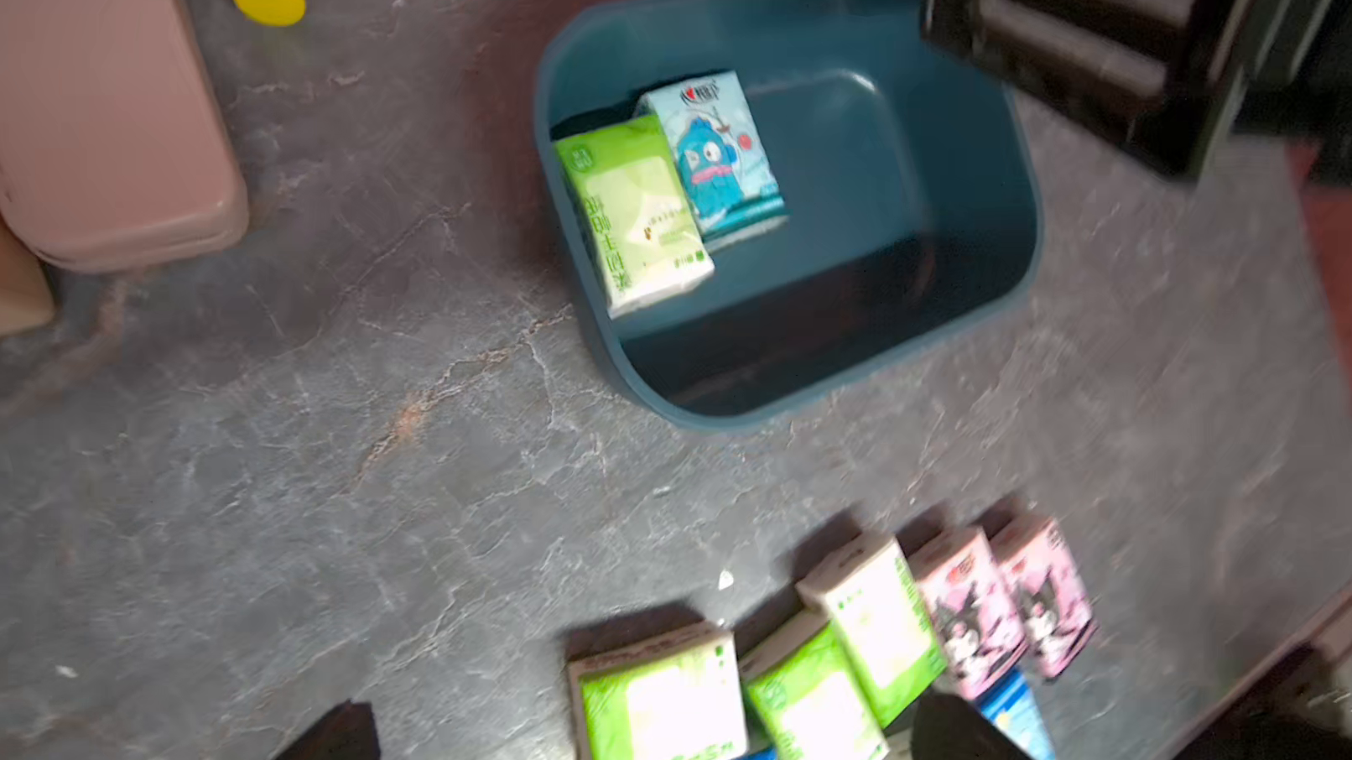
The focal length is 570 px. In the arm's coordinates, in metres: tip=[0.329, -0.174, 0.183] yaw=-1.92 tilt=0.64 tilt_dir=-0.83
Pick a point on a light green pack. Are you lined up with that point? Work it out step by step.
Light green pack: pixel (655, 261)
Spot straight below the gripper: (523, 561)
Error right in the picture ≈ 0.051 m
Error up in the picture ≈ 0.125 m
Picture right, in the arm's axes = (cos(yaw), sin(yaw)) = (cos(-1.92), sin(-1.92)) = (-0.342, -0.940)
Picture up, in the arm's axes = (-sin(yaw), cos(yaw)) = (0.940, -0.342)
Move = error right × picture right + error up × picture up = 0.051 × (-0.342, -0.940) + 0.125 × (0.940, -0.342) = (0.100, -0.091) m
Target = tip + move = (0.329, -0.174) + (0.100, -0.091) = (0.429, -0.265) m
Distance to move = √(0.100² + (-0.091)²) = 0.135 m
Lined up (within 0.02 m)? 0.135 ≥ 0.02, so no
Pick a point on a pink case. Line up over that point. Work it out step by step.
Pink case: pixel (57, 20)
Spot straight below the gripper: (523, 561)
Error right in the picture ≈ -0.163 m
Error up in the picture ≈ 0.183 m
Picture right, in the arm's axes = (cos(yaw), sin(yaw)) = (cos(-1.92), sin(-1.92)) = (-0.342, -0.940)
Picture up, in the arm's axes = (-sin(yaw), cos(yaw)) = (0.940, -0.342)
Move = error right × picture right + error up × picture up = -0.163 × (-0.342, -0.940) + 0.183 × (0.940, -0.342) = (0.228, 0.091) m
Target = tip + move = (0.329, -0.174) + (0.228, 0.091) = (0.557, -0.083) m
Distance to move = √(0.228² + 0.091²) = 0.245 m
Lined up already (within 0.02 m)? 0.245 ≥ 0.02, so no
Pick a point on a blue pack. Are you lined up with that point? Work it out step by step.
Blue pack: pixel (733, 191)
Spot straight below the gripper: (523, 561)
Error right in the picture ≈ 0.091 m
Error up in the picture ≈ 0.160 m
Picture right, in the arm's axes = (cos(yaw), sin(yaw)) = (cos(-1.92), sin(-1.92)) = (-0.342, -0.940)
Picture up, in the arm's axes = (-sin(yaw), cos(yaw)) = (0.940, -0.342)
Move = error right × picture right + error up × picture up = 0.091 × (-0.342, -0.940) + 0.160 × (0.940, -0.342) = (0.119, -0.140) m
Target = tip + move = (0.329, -0.174) + (0.119, -0.140) = (0.448, -0.314) m
Distance to move = √(0.119² + (-0.140)²) = 0.184 m
Lined up (within 0.02 m)? 0.184 ≥ 0.02, so no
